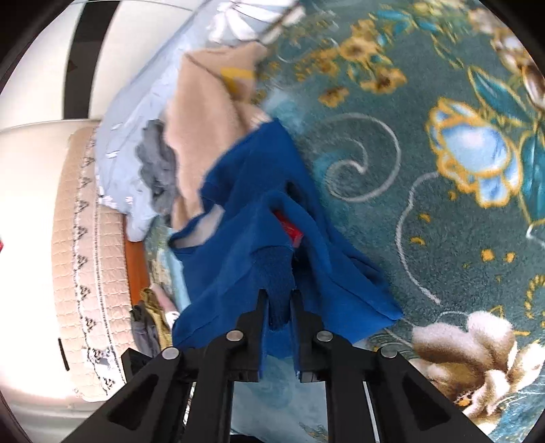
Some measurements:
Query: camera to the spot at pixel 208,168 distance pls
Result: 30.2 cm.
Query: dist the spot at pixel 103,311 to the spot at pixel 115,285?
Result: 16.0 cm.
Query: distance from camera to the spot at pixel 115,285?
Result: 82.4 cm.
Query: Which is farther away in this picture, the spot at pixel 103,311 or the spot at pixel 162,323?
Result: The spot at pixel 103,311.
